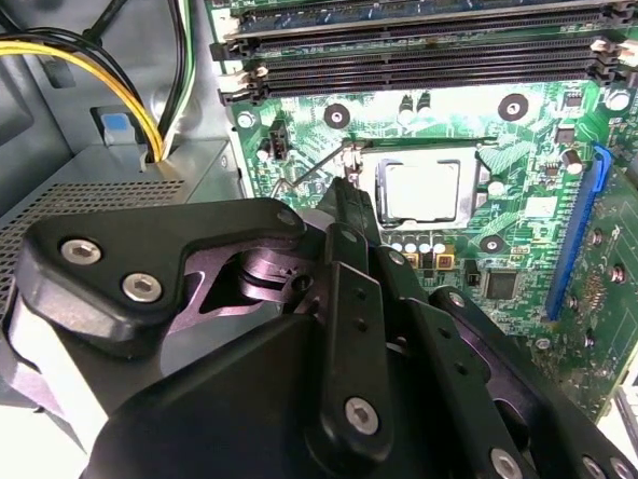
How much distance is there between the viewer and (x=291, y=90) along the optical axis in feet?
0.602

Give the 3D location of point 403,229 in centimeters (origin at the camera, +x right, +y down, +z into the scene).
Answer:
(4.4, -0.5, 22.1)

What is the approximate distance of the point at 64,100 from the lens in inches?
8.73

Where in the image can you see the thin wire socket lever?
(318, 168)

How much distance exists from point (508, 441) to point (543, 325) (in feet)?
0.703

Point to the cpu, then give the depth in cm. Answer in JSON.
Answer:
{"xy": [422, 188], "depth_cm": 20.3}

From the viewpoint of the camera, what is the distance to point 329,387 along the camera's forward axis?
0.065 m

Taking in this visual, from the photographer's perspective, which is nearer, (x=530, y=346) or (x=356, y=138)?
(x=356, y=138)

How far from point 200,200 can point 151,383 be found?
0.430 ft

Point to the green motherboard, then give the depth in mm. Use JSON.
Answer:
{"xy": [510, 258], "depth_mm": 229}

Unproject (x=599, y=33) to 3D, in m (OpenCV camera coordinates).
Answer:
(0.102, -0.074, 0.153)

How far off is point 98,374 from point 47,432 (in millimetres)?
71

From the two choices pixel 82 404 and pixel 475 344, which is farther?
pixel 475 344

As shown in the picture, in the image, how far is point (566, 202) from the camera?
203mm

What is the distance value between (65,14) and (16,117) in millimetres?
56

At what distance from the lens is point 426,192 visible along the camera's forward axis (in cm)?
20.4

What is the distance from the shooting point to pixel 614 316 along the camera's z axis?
170 mm

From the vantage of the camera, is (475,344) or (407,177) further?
(407,177)

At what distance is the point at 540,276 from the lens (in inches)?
9.21

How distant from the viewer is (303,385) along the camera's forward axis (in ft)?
0.240
